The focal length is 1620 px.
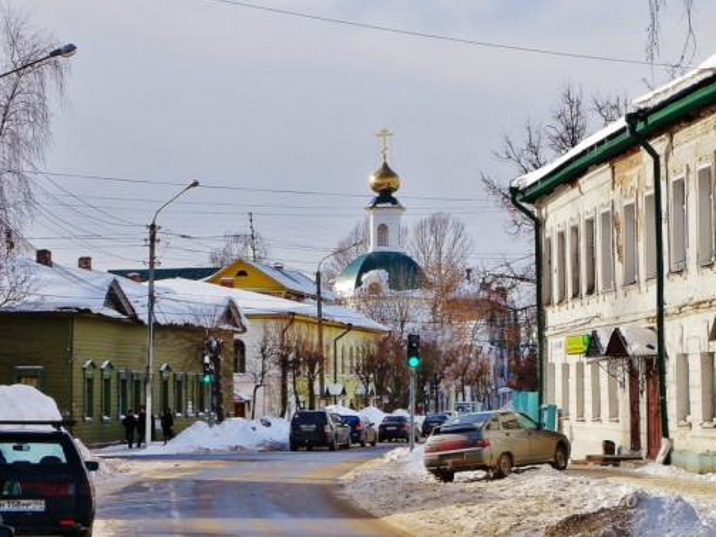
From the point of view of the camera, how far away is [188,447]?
6289 centimetres

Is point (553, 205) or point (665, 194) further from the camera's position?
point (553, 205)

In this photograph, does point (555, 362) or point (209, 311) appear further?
point (209, 311)

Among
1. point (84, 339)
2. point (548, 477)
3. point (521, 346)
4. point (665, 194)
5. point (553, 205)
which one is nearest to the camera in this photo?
point (548, 477)

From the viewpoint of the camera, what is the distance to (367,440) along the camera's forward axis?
238 feet

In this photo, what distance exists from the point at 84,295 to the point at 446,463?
32.4 m

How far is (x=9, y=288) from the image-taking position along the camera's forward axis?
2257 inches

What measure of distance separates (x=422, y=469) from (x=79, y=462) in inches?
825

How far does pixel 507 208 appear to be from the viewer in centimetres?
6096

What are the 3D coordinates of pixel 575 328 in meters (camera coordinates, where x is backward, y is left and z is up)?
(-42.90, -5.76, -1.58)

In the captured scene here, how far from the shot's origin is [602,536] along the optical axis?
58.3 ft

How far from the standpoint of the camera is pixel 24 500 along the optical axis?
17486 mm

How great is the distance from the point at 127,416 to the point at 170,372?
12074 millimetres

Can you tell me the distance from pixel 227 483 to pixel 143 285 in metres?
44.9

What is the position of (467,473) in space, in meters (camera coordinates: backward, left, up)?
(-36.00, -2.43, -4.55)

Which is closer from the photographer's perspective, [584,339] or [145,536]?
[145,536]

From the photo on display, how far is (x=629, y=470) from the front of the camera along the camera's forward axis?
34287 millimetres

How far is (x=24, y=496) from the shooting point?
17486 millimetres

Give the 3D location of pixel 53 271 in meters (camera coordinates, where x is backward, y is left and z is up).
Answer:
(-65.91, 12.31, -0.12)

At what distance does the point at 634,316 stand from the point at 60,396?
1203 inches

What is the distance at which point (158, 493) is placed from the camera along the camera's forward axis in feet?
102

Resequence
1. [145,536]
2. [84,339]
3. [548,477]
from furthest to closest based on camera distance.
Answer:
[84,339] > [548,477] > [145,536]

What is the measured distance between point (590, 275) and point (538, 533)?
23.2 meters
